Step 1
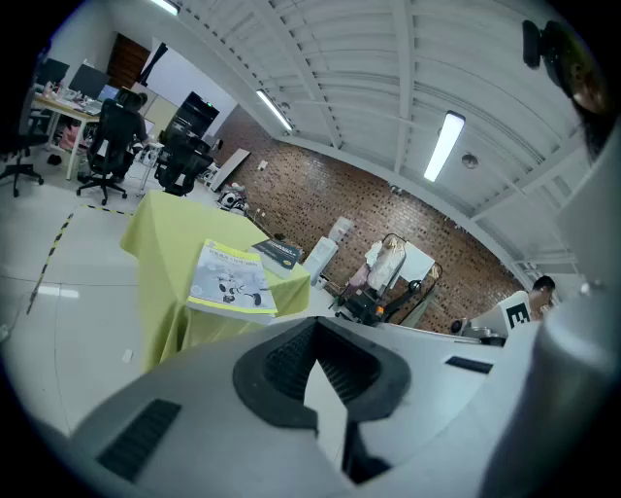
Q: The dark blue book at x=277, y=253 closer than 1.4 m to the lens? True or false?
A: True
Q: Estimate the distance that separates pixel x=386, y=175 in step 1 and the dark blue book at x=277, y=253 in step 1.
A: 2.99 m
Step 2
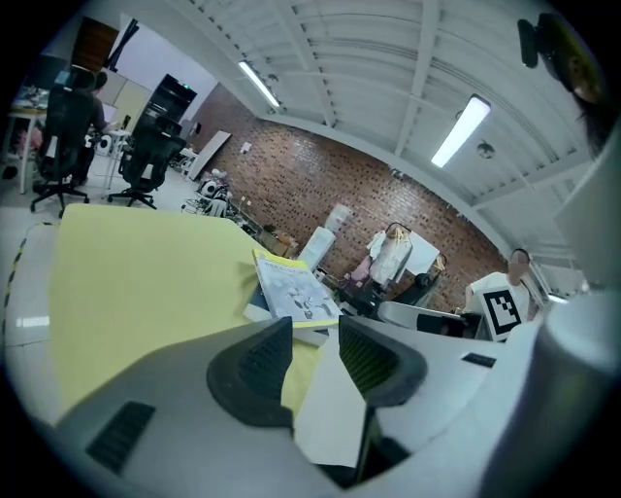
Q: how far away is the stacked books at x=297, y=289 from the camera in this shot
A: 0.36 m
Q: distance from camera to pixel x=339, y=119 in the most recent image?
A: 2.49 m
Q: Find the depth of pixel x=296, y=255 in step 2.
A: 2.59 m
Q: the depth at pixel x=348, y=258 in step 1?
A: 2.73 m
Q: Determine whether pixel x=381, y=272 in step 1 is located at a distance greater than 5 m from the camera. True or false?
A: False
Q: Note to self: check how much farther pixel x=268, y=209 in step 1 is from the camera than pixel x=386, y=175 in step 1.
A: 0.94 m
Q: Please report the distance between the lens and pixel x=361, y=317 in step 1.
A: 1.57 m
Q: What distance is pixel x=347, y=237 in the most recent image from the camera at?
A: 2.53 m
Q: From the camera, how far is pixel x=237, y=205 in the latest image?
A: 3.23 m
